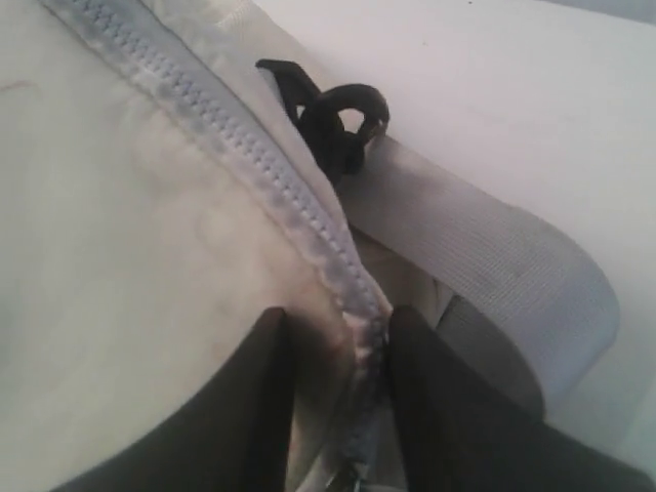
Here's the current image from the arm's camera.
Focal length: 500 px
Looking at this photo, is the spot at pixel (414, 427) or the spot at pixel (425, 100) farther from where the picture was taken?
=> The spot at pixel (425, 100)
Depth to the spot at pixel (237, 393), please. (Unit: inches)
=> ~3.2 inches
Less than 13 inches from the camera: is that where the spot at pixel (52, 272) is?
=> Yep
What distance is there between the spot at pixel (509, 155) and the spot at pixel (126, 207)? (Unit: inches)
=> ~6.5 inches
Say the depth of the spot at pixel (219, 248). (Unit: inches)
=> ~5.0 inches
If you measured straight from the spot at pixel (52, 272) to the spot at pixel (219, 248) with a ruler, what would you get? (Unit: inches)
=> ~2.0 inches
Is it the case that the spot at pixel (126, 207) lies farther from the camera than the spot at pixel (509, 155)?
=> Nope
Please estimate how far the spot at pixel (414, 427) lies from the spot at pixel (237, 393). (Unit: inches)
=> ~1.3 inches
